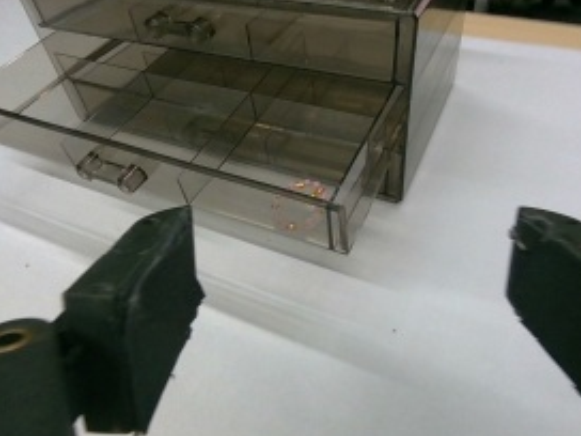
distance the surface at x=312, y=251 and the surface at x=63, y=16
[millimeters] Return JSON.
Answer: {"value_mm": 193}
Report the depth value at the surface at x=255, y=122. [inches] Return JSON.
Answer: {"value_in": 9.9}
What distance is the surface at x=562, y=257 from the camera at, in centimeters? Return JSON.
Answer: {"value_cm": 7.6}
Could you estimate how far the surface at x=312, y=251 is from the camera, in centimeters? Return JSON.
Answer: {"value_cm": 23.2}
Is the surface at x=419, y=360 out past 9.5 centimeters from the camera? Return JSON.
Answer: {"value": true}
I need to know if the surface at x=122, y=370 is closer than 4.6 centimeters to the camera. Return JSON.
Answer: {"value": false}
